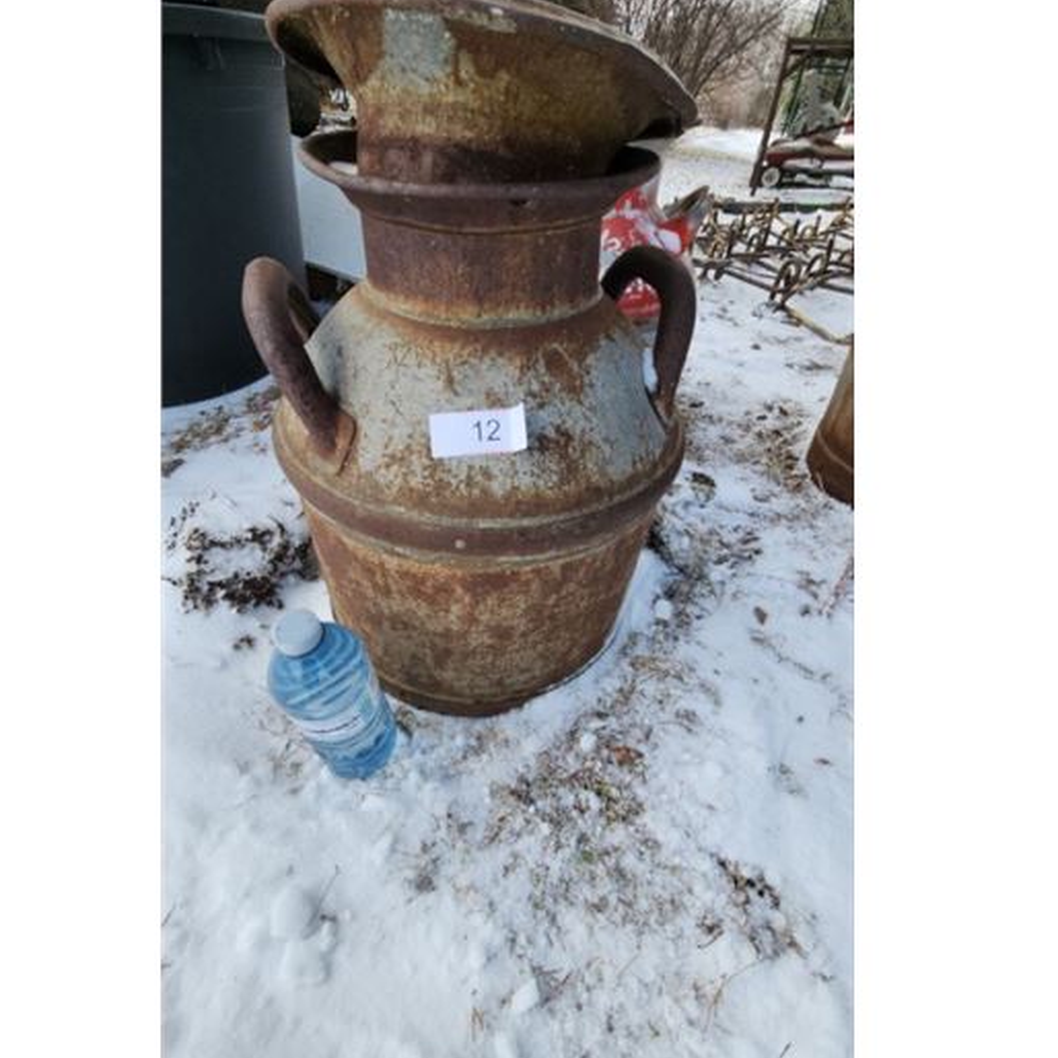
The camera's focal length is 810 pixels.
depth reading for the white number tag (inches): 26.1
the white number tag located at x=478, y=431 ↔ the plastic water bottle located at x=332, y=694 distance (inches): 11.3
farther target (the black plastic container, the vintage metal milk can located at x=478, y=332): black plastic container
